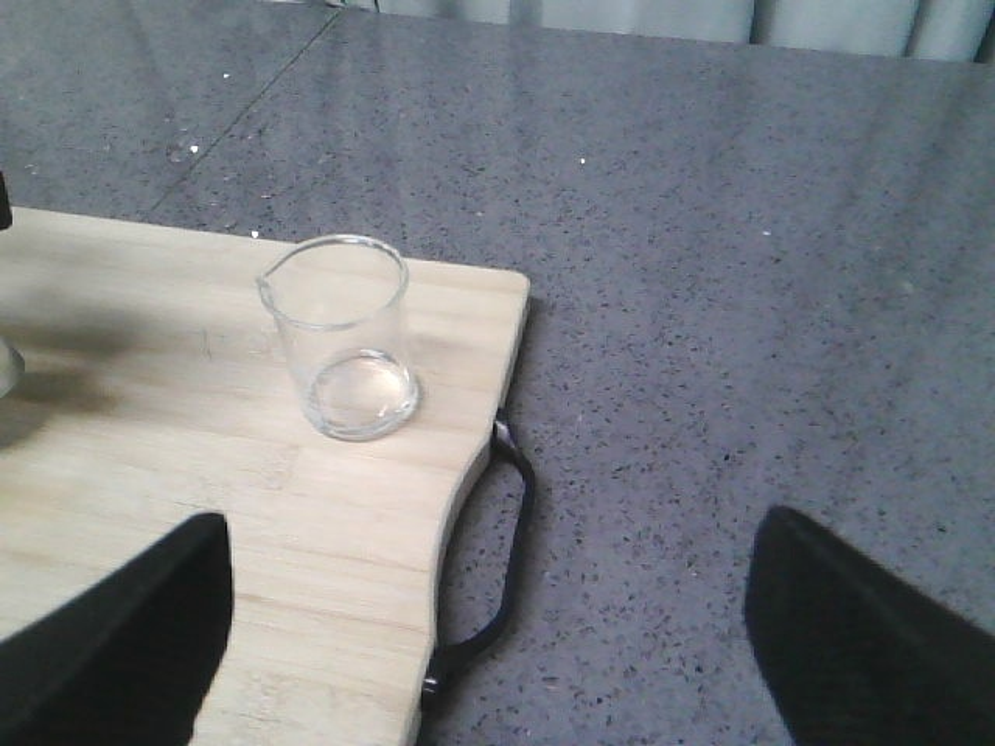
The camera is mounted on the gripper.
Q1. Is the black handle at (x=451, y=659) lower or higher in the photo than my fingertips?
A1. Lower.

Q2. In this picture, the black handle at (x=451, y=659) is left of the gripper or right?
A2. Left.

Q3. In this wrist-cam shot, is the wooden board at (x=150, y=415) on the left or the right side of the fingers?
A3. Left.

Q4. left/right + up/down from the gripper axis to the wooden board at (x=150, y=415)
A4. 13.1 centimeters left, 5.0 centimeters down.

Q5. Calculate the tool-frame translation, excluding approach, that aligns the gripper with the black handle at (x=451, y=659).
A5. 1.5 centimeters left, 9.2 centimeters down.

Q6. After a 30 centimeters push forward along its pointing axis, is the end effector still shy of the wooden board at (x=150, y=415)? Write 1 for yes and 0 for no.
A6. 0

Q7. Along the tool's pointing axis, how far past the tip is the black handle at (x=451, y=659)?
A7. 8.2 centimeters.

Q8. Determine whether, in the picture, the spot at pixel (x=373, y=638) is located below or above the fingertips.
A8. Below.

